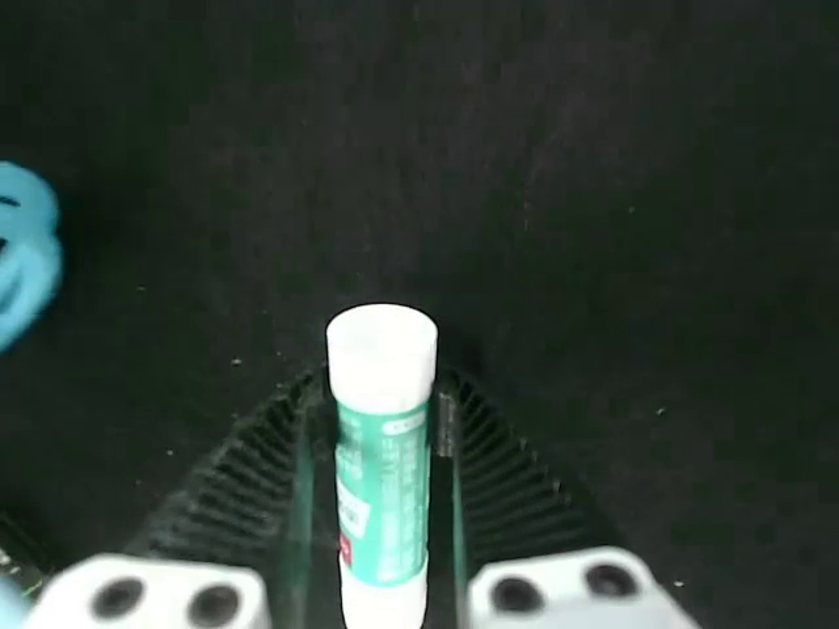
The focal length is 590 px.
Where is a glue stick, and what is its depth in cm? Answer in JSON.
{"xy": [380, 343], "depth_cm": 11.4}
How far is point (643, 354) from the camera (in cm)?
13.0
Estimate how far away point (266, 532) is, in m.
0.09
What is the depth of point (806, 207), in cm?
11.9
